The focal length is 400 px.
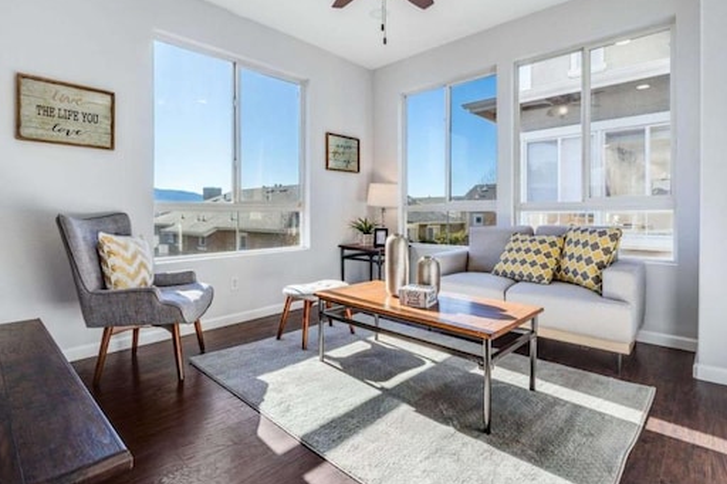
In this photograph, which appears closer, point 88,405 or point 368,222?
point 88,405

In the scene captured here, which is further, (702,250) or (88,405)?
(702,250)

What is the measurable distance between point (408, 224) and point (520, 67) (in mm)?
2074

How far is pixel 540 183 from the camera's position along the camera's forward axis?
12.5 feet

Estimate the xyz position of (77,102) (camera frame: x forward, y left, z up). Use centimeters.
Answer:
(275, 197, 96)

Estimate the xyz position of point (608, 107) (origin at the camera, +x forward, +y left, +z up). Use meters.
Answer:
(3.39, -2.08, 1.15)

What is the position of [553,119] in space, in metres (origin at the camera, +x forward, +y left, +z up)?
(3.70, -1.76, 1.14)

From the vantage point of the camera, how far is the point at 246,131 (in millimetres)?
3868

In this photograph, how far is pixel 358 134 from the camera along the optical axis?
4.88 m

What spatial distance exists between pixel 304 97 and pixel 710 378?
160 inches

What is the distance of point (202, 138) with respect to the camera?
356 centimetres

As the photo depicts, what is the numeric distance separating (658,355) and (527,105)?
2354 mm

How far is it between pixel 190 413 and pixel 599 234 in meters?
2.94

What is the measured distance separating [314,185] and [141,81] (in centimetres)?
187

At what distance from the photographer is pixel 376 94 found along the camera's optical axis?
5.00 m

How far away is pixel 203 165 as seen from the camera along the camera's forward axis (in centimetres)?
358

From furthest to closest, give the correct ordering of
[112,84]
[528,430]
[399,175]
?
1. [399,175]
2. [112,84]
3. [528,430]

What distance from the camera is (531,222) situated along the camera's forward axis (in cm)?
392

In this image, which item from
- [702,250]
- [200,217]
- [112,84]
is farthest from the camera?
[200,217]

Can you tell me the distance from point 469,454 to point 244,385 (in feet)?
4.32

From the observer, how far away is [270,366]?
2.68 metres

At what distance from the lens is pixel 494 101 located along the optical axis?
406 centimetres

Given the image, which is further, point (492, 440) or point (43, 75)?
point (43, 75)
